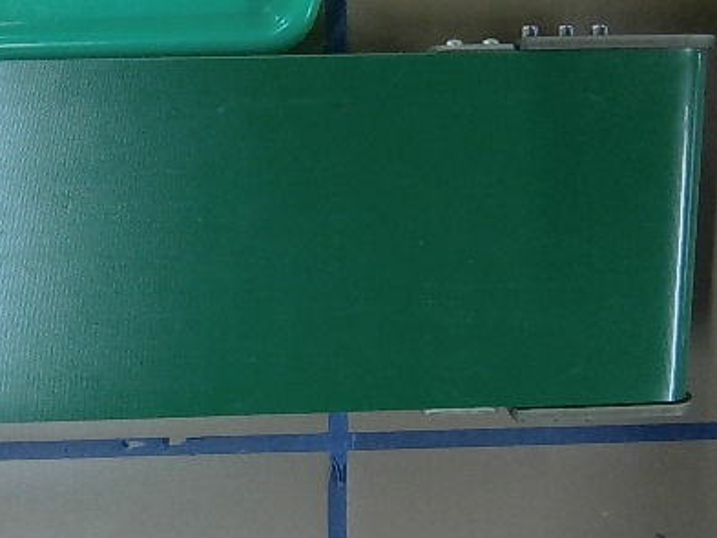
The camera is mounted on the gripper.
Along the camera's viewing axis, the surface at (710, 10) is 41 centimeters out.
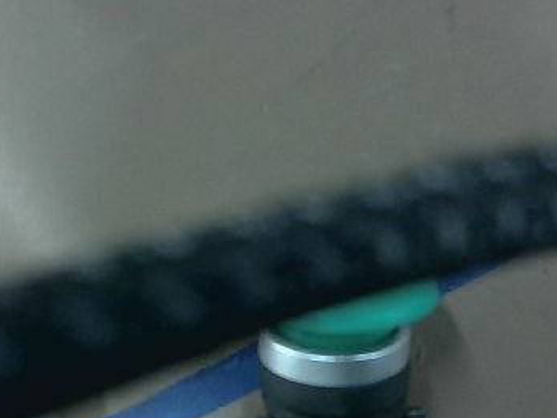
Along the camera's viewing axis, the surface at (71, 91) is 15 centimeters out.
